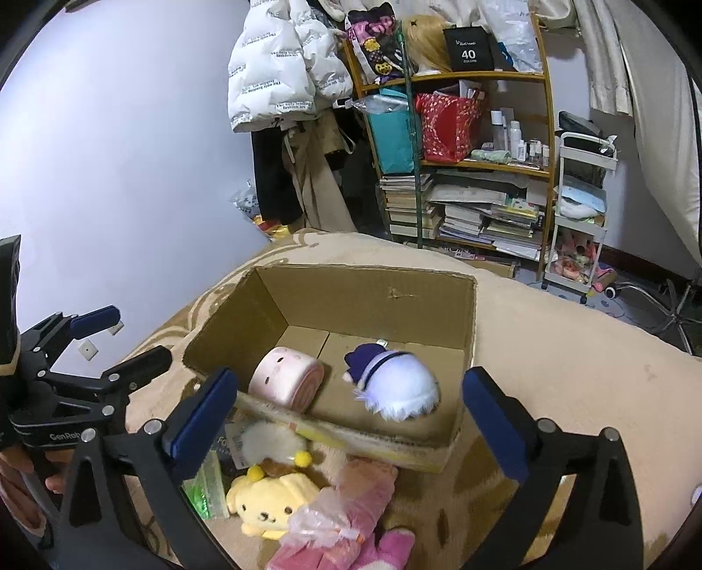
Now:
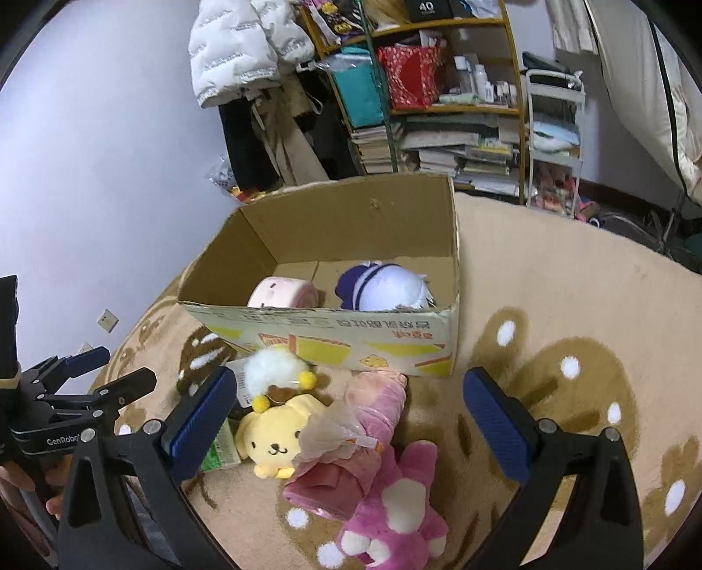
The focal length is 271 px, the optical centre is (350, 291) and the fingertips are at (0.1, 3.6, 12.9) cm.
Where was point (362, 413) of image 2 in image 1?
[350, 505]
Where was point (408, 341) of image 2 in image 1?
[404, 454]
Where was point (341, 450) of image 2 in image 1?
[325, 539]
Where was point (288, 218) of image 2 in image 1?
[305, 288]
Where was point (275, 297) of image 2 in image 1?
[280, 374]
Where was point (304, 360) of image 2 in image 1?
[302, 436]
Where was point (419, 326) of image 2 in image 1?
[418, 450]
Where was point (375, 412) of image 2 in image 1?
[362, 506]
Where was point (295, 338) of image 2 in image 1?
[296, 425]
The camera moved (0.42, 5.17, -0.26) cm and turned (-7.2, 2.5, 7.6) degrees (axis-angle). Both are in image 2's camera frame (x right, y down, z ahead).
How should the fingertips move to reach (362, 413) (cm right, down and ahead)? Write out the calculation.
Match in image 1: (350, 505)
Lens distortion: too large to triangulate
Estimated depth ≈ 17.2 cm
Right of the camera ≈ 0.8 cm
Down from the camera ≈ 8.4 cm
Offset = (right, down, depth) - fingertips = (0.8, 8.4, 17.2) - (0.1, 3.6, 12.9) = (0.7, 4.8, 4.3) cm
Is that point where the fingertips would close? no
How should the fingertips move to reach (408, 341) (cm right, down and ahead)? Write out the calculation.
Match in image 1: (404, 454)
Lens distortion: too large to triangulate
Estimated depth ≈ 17.3 cm
Right of the camera = (x - centre x) · depth / focal length = (408 - 350) · 17.3 / 271 = 3.7 cm
Down from the camera = (y - centre y) · depth / focal length = (341 - 291) · 17.3 / 271 = 3.2 cm
Offset = (right, down, depth) - fingertips = (3.7, 3.2, 17.3) - (0.1, 3.6, 12.9) = (3.6, -0.4, 4.4) cm
Is that point where the fingertips would close? no
